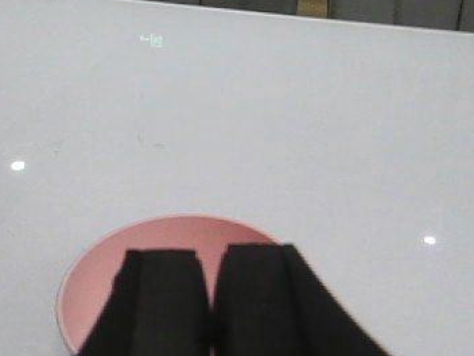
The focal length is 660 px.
Depth estimate for the pink bowl at pixel [206, 235], please. Measure in mm. Answer in JSON. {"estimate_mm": 406}
